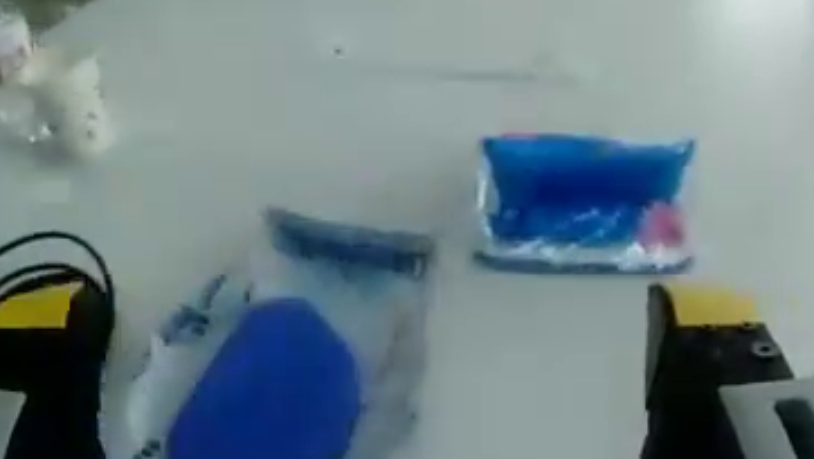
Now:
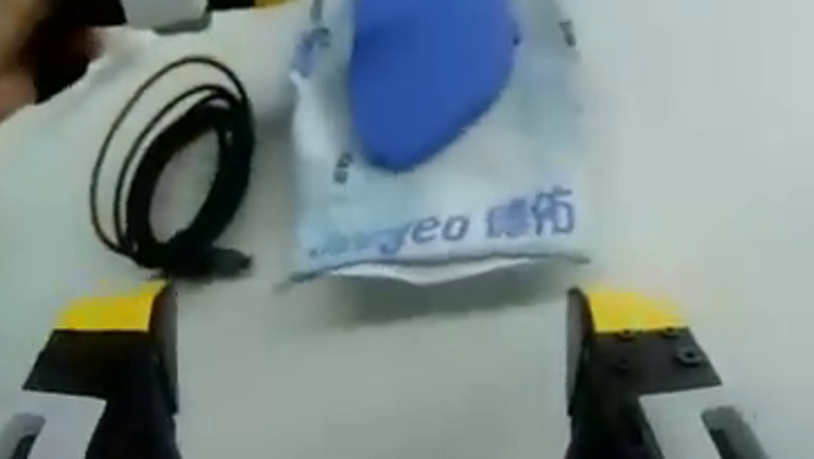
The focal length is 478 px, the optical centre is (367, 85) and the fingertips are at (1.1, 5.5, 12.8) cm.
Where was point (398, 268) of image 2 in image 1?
out of view
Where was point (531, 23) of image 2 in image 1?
[358, 456]
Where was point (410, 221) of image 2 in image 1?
out of view
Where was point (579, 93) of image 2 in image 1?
out of view
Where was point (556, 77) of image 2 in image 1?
out of view
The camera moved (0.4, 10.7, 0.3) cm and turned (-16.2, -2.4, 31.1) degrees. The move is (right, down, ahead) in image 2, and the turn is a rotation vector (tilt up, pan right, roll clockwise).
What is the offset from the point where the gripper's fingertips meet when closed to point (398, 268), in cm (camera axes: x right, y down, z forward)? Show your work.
Same point in image 1: out of view, so can't triangulate
Estimated depth ≈ 13.4 cm
Right of the camera ≈ 0.9 cm
Down from the camera ≈ 5.4 cm
Offset = (right, down, depth) - fingertips = (0.9, 5.4, 13.4) - (1.1, 5.5, 12.8) = (-0.2, -0.1, 0.6) cm
Is that point where the fingertips would close? maybe
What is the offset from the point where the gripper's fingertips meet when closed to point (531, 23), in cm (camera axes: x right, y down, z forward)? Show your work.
Same point in image 1: (358, 456)
Lens distortion: too large to triangulate
Estimated depth ≈ 17.4 cm
Right of the camera ≈ 6.3 cm
Down from the camera ≈ -2.4 cm
Offset = (right, down, depth) - fingertips = (6.3, -2.4, 17.4) - (1.1, 5.5, 12.8) = (5.2, -7.9, 4.6) cm
Is that point where the fingertips would close? no
